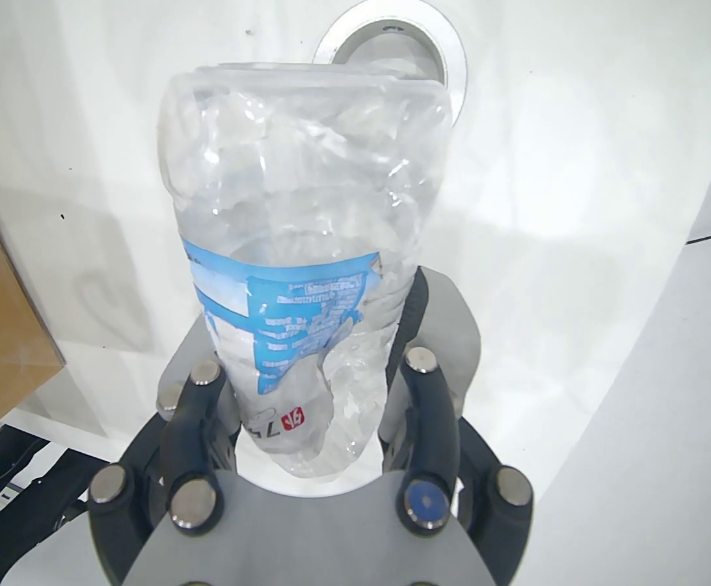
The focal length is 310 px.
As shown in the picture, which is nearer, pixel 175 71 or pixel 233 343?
pixel 233 343

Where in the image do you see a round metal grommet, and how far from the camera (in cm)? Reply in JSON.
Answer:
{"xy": [391, 41], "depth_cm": 9.8}

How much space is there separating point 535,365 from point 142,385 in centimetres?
26.1

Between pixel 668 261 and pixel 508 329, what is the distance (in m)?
0.062

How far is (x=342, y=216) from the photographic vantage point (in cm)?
6.6

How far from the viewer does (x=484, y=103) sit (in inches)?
4.07

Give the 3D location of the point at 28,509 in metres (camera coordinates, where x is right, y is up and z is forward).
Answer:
(-0.864, -0.582, 0.733)

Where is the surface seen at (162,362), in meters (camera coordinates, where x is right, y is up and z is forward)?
(-0.134, -0.050, 0.209)

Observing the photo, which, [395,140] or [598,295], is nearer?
[395,140]

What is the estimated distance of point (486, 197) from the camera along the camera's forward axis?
0.390 feet

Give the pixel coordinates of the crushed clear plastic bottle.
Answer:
(302,204)

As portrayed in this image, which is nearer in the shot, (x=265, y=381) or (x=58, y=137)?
(x=265, y=381)

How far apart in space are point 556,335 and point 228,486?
139 millimetres

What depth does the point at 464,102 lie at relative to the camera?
104 millimetres

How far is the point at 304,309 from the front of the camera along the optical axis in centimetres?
7.1

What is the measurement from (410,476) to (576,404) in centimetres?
13.5

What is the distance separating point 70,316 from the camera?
209 millimetres

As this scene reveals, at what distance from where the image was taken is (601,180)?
0.359 feet

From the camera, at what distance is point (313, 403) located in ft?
0.303
